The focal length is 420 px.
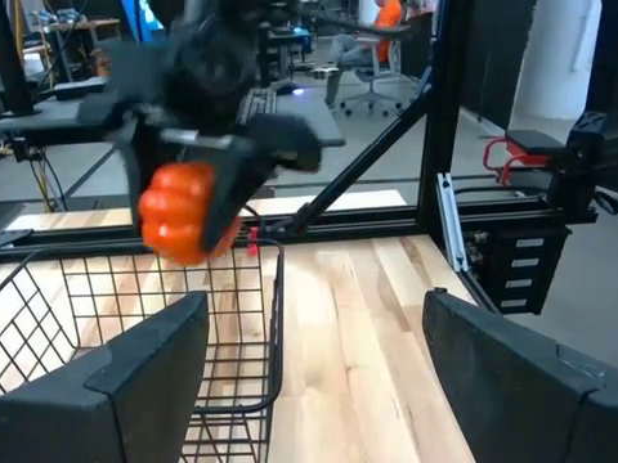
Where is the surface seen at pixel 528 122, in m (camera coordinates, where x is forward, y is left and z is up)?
(3.757, -1.905, 0.948)

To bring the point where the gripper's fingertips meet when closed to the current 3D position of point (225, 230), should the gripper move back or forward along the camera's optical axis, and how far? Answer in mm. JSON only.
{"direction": "forward", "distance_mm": 194}

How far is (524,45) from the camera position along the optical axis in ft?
11.300

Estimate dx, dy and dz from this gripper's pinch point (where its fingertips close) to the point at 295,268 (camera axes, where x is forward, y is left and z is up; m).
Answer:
(0.517, 0.024, -0.035)

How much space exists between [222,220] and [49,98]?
1.064m

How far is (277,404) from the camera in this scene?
0.414 m

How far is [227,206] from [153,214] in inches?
2.08

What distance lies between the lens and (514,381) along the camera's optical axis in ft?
0.241

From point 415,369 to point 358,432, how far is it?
0.102 m

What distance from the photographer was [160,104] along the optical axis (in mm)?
275

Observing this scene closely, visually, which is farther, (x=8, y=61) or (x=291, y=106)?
(x=291, y=106)

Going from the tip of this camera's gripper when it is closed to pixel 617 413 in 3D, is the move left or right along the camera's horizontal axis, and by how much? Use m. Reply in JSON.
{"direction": "right", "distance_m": 0.036}

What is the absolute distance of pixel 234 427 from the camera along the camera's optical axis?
39.1cm

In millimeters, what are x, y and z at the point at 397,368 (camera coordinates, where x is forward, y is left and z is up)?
(455, -94, -148)

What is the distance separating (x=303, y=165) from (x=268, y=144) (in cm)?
3.1

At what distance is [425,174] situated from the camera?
0.665m

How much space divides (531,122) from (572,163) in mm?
3518

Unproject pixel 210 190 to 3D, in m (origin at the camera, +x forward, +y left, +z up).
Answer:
(0.292, 0.070, 0.029)

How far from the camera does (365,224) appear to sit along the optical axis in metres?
0.714

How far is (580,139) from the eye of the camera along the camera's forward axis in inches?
26.10

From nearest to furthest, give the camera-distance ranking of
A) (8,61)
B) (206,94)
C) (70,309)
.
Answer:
(206,94) < (70,309) < (8,61)

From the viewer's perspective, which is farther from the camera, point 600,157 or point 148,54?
point 600,157

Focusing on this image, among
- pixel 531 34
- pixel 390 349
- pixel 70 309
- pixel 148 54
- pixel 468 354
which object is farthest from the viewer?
pixel 531 34

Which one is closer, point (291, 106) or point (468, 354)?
point (468, 354)

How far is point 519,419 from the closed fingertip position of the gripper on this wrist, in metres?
0.051

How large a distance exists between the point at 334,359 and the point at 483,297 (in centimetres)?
22.4

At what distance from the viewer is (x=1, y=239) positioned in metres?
0.679
